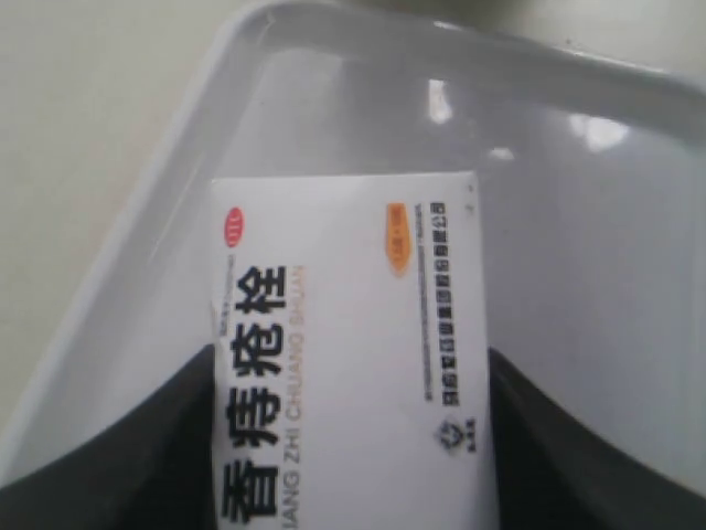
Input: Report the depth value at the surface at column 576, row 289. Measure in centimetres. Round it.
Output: 17 centimetres
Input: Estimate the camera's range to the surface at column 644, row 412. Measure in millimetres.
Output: 153 millimetres
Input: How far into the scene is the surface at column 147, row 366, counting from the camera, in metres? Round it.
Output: 0.17 metres
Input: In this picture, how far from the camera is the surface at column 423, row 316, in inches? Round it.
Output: 4 inches
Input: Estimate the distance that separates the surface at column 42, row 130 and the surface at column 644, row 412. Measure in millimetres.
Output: 228 millimetres
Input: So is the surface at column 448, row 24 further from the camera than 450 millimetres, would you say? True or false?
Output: false
